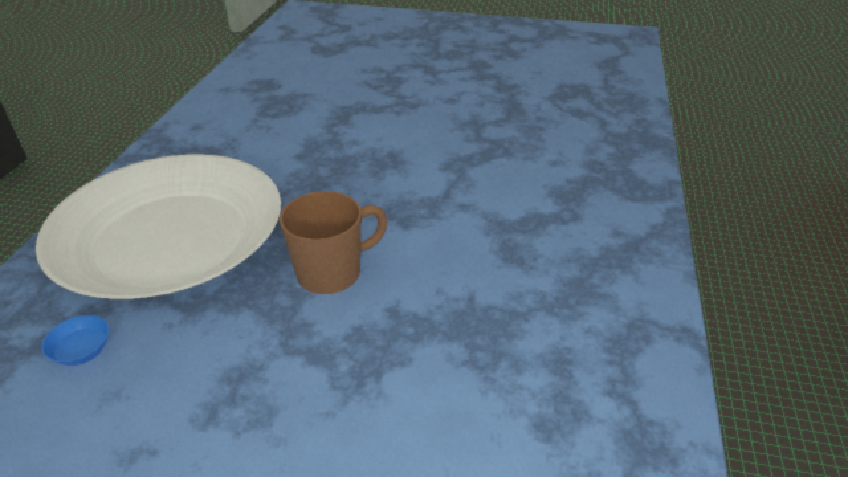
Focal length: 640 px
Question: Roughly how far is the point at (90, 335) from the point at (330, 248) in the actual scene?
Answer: 0.237 meters

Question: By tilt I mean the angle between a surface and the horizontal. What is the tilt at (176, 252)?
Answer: 0 deg

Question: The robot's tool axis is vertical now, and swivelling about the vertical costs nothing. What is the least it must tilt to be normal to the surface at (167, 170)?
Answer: 35 deg

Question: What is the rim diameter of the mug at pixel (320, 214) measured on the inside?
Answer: 0.074 meters

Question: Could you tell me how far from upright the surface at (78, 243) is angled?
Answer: 56 deg

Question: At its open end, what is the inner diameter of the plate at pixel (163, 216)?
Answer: 0.239 meters

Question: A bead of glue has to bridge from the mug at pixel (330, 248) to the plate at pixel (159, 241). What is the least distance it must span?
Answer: 0.027 meters

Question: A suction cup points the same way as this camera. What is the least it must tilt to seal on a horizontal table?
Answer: 50 deg

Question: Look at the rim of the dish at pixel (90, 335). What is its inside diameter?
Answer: 0.054 meters

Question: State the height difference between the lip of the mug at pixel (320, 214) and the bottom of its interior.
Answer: 0.072 meters

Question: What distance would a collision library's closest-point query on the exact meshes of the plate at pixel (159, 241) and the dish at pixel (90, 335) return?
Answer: 0.019 meters

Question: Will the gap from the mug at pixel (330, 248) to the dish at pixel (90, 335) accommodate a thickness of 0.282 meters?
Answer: nope

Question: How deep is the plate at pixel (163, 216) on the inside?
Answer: 0.029 meters

